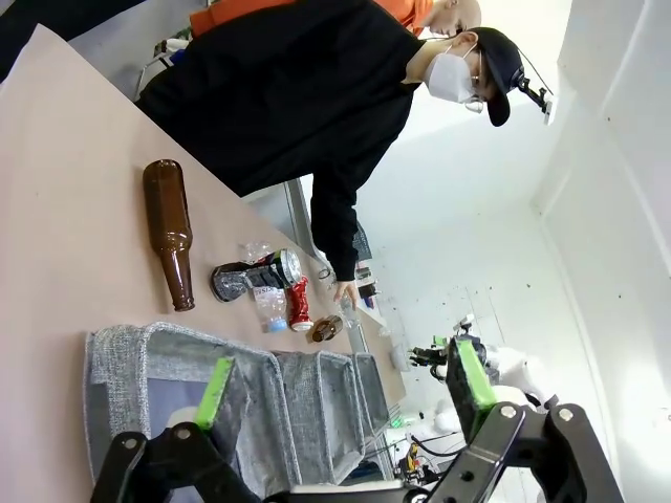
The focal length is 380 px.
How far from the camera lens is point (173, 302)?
424mm

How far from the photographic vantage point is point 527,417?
3.58 inches

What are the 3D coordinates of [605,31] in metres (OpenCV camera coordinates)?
(1.419, -1.191, 1.364)

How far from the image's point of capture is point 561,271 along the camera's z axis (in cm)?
333.6

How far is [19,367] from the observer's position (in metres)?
0.21

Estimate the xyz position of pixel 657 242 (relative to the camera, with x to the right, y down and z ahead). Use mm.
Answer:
(1929, -91, 1682)

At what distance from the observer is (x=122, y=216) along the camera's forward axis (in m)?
0.40

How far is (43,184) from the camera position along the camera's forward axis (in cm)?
28.2

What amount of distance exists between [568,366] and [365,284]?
2336mm

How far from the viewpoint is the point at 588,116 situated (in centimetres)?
196.7

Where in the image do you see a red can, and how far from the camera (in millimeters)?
[299,304], 838 millimeters

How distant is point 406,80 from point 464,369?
2.565 feet

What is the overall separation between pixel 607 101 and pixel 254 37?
212.5 centimetres

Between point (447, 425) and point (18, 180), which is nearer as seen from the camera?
point (18, 180)

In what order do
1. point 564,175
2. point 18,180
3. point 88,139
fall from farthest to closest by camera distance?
point 564,175, point 88,139, point 18,180

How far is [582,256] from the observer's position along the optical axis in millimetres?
2810

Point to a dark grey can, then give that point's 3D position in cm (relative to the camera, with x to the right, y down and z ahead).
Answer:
(253, 279), at (-12.3, 3.2, 55.1)

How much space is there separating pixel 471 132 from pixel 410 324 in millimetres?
2090

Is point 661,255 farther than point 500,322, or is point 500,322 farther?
point 500,322
